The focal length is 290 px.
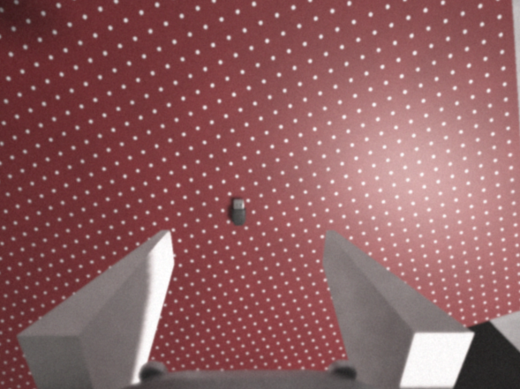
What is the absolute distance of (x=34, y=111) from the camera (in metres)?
0.319

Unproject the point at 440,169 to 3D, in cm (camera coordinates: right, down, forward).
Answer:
(22.7, -3.2, 37.4)

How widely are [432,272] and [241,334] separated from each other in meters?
0.304

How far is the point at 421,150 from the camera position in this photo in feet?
1.188

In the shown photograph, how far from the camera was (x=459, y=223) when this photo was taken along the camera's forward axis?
406 mm

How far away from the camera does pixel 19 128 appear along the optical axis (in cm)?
32.5

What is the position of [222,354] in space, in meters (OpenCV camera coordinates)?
(-0.062, 0.260, 0.481)

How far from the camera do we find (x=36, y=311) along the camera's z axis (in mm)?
428

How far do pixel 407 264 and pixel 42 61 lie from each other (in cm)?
51.8

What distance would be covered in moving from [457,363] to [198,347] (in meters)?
0.483

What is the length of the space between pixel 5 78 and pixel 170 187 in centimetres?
20.7

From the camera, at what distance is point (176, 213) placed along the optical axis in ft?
1.238

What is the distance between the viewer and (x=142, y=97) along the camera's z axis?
320 mm

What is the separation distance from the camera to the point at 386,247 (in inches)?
16.38

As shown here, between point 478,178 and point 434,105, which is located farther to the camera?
point 478,178

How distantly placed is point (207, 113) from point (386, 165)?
0.227m

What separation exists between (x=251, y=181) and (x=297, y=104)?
0.106 m

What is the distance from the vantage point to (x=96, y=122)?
32.7cm

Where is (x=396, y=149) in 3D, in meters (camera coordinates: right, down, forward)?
(0.166, -0.055, 0.360)
